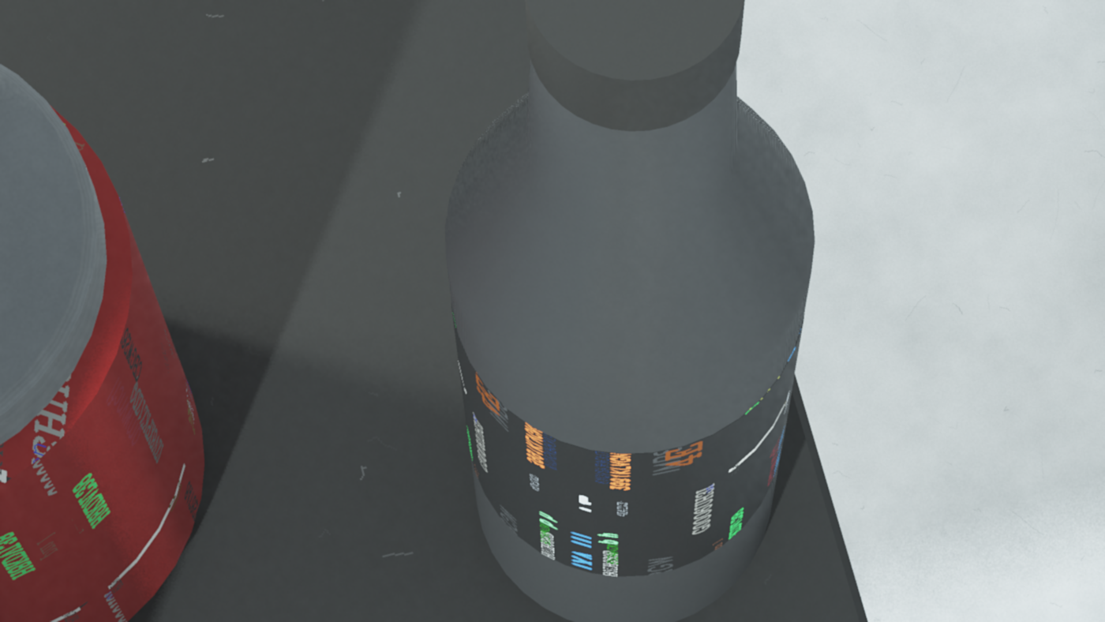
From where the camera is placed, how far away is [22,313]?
1.717ft

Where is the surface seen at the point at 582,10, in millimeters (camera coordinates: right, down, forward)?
(4, -40, 431)

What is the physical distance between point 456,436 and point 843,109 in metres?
0.936

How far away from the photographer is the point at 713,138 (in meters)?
0.460

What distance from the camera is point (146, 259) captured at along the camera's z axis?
2.192 ft

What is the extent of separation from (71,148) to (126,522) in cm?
8.9

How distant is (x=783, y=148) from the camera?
1.700ft

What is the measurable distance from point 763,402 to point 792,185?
4.4 centimetres

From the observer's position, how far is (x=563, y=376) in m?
0.507

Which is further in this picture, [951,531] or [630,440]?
[951,531]

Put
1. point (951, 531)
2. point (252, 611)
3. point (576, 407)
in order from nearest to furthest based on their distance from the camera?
1. point (576, 407)
2. point (252, 611)
3. point (951, 531)

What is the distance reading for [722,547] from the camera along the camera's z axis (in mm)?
605

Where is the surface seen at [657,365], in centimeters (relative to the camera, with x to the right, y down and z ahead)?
(1.6, 0.8, 50.2)

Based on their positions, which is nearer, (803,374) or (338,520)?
(338,520)

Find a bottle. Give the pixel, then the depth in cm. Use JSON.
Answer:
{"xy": [628, 310], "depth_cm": 49.1}

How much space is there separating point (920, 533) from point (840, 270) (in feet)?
0.444

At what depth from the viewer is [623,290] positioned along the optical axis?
487mm

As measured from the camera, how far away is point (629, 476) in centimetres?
54.3
